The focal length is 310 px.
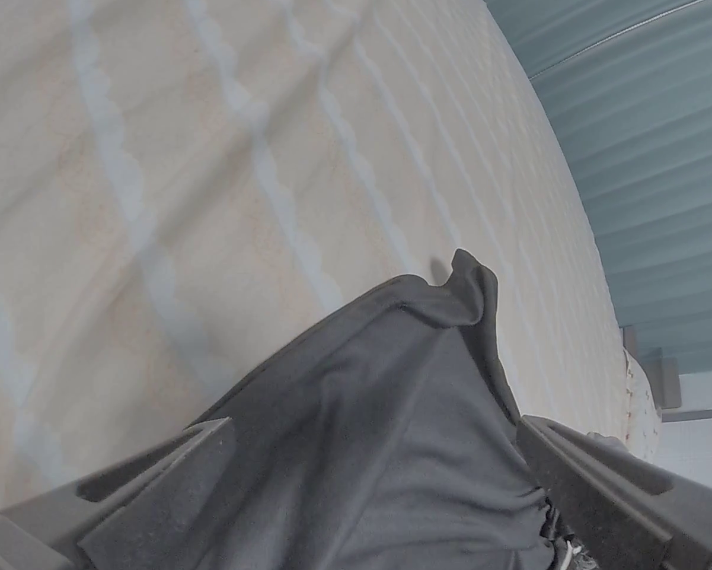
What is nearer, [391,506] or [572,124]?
[391,506]

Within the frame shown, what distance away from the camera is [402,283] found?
0.671 ft

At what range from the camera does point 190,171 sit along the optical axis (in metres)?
0.132

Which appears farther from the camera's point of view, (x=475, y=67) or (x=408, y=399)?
(x=475, y=67)

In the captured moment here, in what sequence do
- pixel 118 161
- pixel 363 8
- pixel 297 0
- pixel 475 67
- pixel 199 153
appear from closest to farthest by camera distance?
pixel 118 161 → pixel 199 153 → pixel 297 0 → pixel 363 8 → pixel 475 67

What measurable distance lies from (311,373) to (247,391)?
3.5 cm

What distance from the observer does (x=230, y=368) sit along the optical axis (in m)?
0.134

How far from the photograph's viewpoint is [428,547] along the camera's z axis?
182 millimetres

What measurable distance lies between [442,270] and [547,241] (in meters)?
0.354

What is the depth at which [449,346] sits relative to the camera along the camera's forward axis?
22.7cm

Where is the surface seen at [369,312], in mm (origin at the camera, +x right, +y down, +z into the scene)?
(8, 16, 183)

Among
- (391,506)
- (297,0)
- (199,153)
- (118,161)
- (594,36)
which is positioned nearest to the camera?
(118,161)

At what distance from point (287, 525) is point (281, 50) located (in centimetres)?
28.6

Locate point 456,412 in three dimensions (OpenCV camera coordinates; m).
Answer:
(0.077, 0.099, 0.221)

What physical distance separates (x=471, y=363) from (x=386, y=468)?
114mm

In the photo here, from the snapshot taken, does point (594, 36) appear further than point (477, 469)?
Yes

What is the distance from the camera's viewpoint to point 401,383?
0.622 ft

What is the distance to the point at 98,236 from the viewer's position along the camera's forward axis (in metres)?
0.106

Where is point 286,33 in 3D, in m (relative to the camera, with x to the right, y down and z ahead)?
(-0.054, -0.183, 0.183)

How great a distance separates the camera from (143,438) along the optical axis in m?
0.105

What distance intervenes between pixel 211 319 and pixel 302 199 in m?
0.085

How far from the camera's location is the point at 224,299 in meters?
0.138

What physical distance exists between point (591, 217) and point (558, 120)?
465mm
